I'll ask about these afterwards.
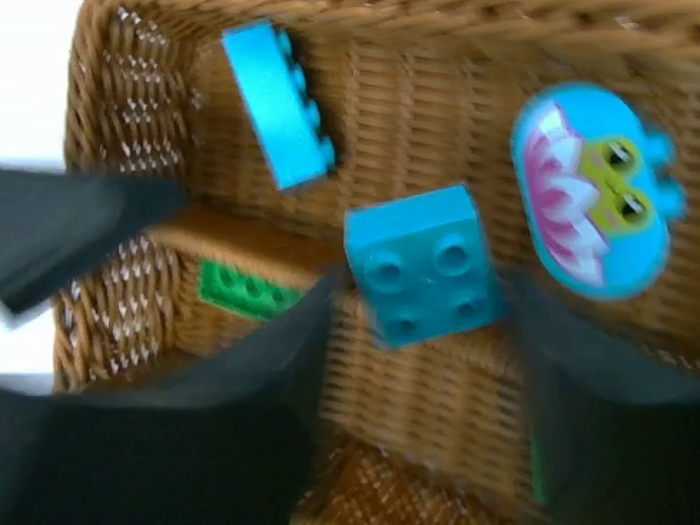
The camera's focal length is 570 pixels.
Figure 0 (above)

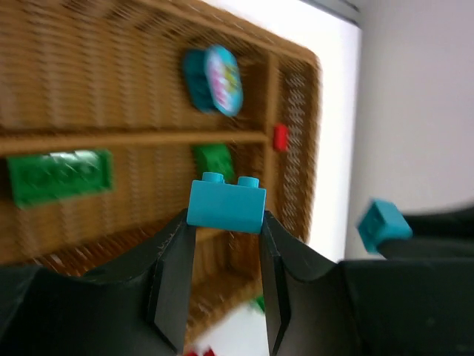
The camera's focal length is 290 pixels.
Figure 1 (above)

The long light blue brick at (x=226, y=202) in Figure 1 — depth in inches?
about 4.8 inches
